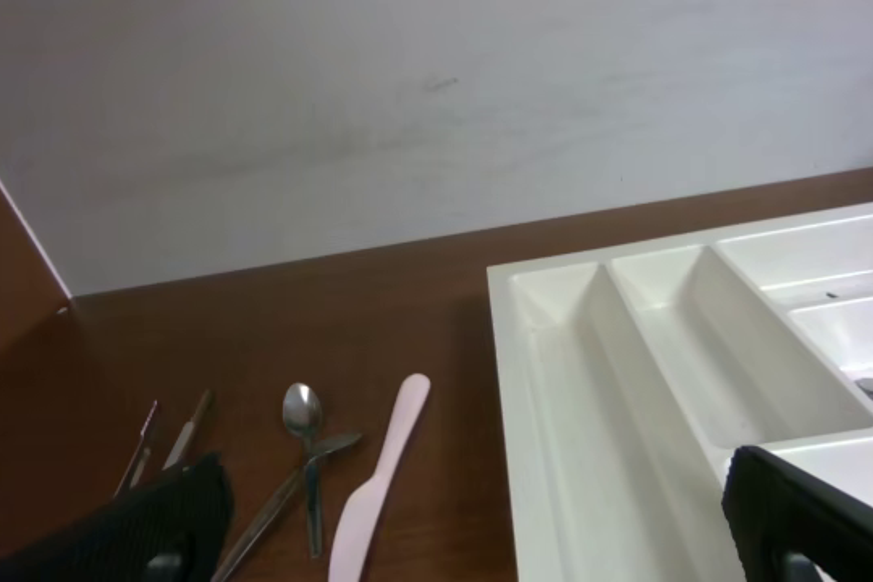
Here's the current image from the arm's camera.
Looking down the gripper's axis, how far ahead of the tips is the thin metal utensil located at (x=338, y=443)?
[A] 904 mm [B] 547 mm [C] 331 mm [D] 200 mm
D
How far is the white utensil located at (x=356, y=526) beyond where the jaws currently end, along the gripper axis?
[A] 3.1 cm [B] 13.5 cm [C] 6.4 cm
B
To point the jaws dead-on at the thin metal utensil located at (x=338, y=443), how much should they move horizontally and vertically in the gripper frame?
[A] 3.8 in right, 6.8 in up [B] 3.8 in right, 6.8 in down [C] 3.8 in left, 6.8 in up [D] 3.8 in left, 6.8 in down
D
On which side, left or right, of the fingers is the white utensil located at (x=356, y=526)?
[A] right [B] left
B
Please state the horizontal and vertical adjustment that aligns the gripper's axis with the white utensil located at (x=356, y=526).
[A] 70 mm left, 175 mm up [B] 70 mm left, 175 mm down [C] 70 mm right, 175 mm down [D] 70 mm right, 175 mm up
B
